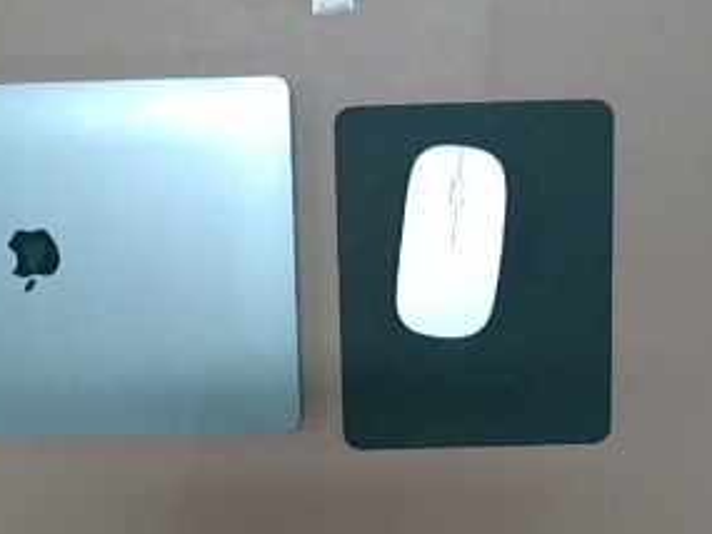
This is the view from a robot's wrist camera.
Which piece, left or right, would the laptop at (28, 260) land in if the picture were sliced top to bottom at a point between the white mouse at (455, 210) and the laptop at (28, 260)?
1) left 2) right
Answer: 1
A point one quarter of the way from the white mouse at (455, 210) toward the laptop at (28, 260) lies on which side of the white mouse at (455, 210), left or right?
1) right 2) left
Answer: 2
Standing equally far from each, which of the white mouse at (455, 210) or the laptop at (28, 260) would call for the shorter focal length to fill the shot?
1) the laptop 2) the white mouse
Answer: 1
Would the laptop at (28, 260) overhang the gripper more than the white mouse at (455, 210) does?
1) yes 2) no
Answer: 1
